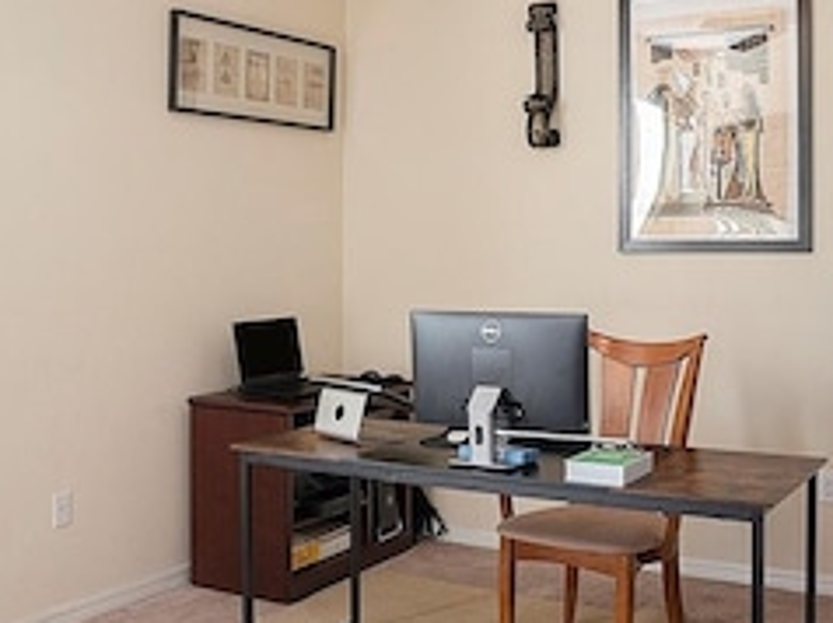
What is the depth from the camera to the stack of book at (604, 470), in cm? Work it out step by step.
Edges: (565, 465), (652, 468)
Real size across the line of sight ≈ 20.5 cm
Apparent size = √((652 - 565)² + (468 - 465)²) = 87 px
Focal length ≈ 1130 px
Depth = focal length × real size / apparent size = 1130 × 20.5 / 87 = 266.3 cm
